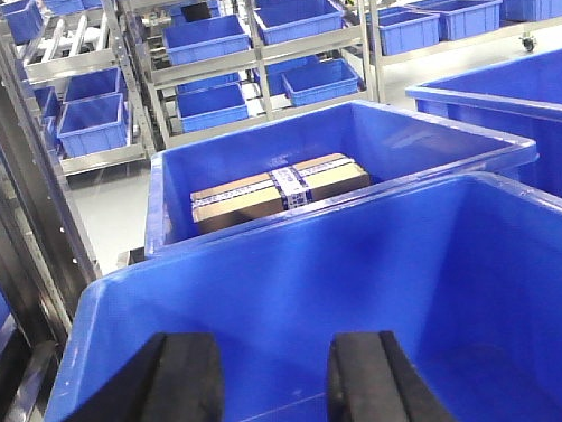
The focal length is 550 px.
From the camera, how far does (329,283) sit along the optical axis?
0.445m

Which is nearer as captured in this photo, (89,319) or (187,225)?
(89,319)

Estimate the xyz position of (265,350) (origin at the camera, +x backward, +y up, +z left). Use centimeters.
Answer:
(-45.0, -11.3, 1.2)

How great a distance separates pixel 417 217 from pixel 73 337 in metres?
0.266

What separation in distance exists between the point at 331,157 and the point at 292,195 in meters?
0.141

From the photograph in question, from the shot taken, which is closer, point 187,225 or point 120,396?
point 120,396

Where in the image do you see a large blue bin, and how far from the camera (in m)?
(503, 280), 0.428 m

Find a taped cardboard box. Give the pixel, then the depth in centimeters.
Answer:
(279, 189), 78.1 centimeters

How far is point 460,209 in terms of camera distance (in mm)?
445

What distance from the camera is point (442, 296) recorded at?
1.528 ft

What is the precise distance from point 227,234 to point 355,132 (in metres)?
0.513

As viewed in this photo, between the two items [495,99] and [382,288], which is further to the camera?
[495,99]

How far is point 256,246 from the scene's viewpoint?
0.424m

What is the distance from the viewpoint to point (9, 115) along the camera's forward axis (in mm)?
627

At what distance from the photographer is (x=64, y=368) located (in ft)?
0.983

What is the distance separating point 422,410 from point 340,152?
0.841m

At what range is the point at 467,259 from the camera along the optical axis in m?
0.455

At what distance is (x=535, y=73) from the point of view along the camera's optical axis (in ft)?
3.087

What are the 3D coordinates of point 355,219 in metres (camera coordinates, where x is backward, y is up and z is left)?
(-0.433, -0.007, -0.058)
